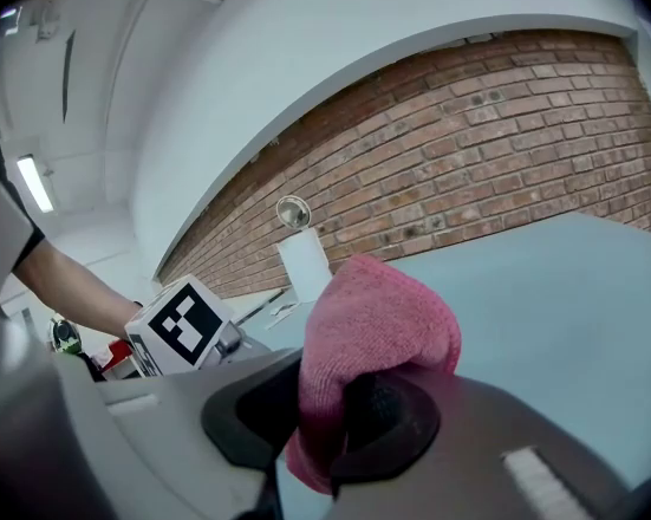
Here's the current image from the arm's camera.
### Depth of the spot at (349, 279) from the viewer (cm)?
About 9.9 centimetres

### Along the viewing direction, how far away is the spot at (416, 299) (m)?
About 0.078 metres

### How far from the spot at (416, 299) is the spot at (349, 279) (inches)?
About 1.5 inches

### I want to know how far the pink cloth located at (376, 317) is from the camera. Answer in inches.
About 3.0 inches

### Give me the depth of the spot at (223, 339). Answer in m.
About 0.149 metres

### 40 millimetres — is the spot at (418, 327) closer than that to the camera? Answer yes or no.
No

